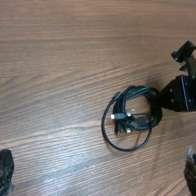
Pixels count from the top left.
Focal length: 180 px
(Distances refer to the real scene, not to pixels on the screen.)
What's the as-the-crow-flies distance from the point at (10, 174) to the point at (148, 95)? Use a full sentence. The point at (10, 174) and the point at (148, 95) are 36.6 cm apart.
Along the viewing direction, how far away is the point at (151, 13)? Use a full sentence. The camera is separated from the point at (151, 13) by 59.2 cm.
Measure the point at (111, 29) to the point at (159, 87), straight line. Use a full sentence. The distance from the point at (111, 29) to the point at (159, 87) is 21.0 cm.
Tell me if the point at (159, 87) is nearer to the camera than 33 cm. No
